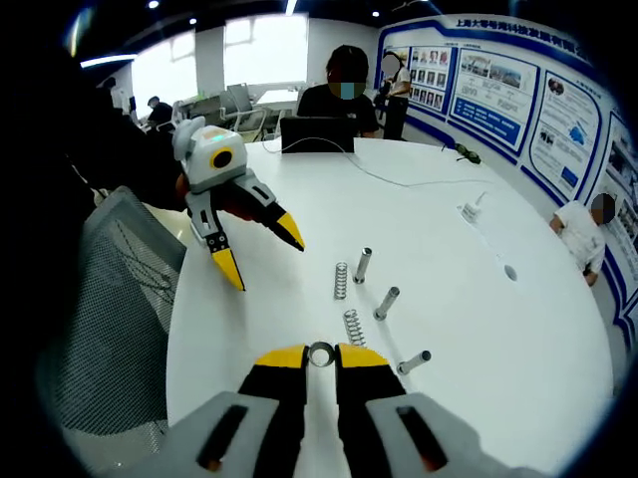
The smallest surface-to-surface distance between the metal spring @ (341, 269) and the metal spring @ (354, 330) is 1.9 cm.
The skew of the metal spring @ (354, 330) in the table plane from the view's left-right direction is 79 deg.
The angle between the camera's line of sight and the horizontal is 44 deg.
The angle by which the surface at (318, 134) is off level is 77 deg.
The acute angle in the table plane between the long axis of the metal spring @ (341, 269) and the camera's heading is 6 deg.
